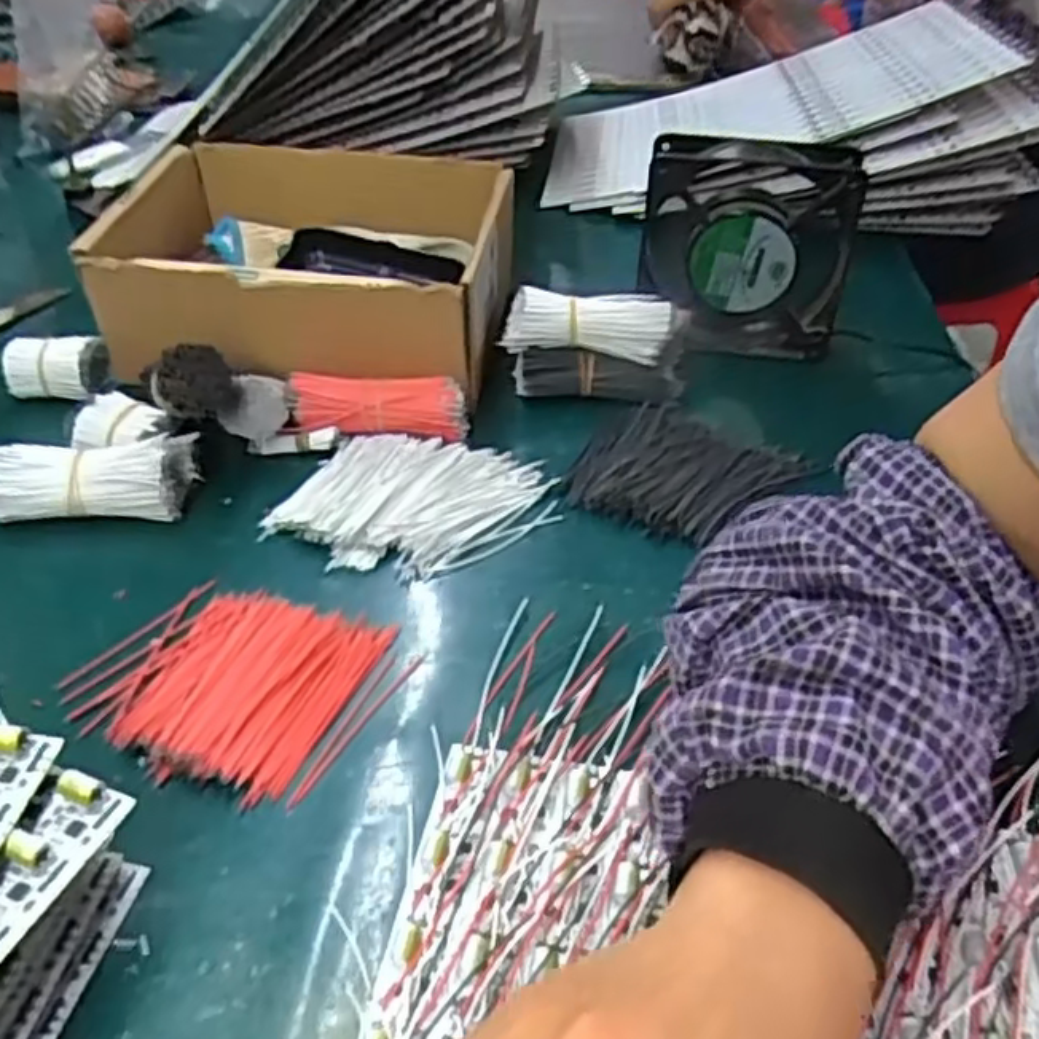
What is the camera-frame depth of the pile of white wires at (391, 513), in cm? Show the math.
Opposite edges: (289, 496), (558, 521)
Real size across the line of sight ≈ 13.7 cm
Apparent size = sqrt((558 - 289)^2 + (521 - 496)^2) = 270 px
Focal length ≈ 980 px
Distance from the camera = focal length * real size / apparent size = 980 * 13.7 / 270 = 49.7 cm
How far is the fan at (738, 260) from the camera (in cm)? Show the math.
Opposite edges: (641, 245), (853, 245)
Real size across the line of sight ≈ 12.6 cm
Apparent size = 853 - 641 = 212 px
Distance from the camera = focal length * real size / apparent size = 980 * 12.6 / 212 = 58.2 cm
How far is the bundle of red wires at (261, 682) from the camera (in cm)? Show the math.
Opposite edges: (59, 691), (419, 658)
Real size across the line of sight ≈ 14.9 cm
Apparent size = sqrt((419 - 59)^2 + (691 - 658)^2) = 362 px
Distance from the camera = focal length * real size / apparent size = 980 * 14.9 / 362 = 40.3 cm
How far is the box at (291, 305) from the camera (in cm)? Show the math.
Opposite edges: (71, 253), (511, 286)
Real size across the line of sight ≈ 27.6 cm
Apparent size = sqrt((511 - 71)^2 + (286 - 253)^2) = 441 px
Distance from the camera = focal length * real size / apparent size = 980 * 27.6 / 441 = 61.3 cm
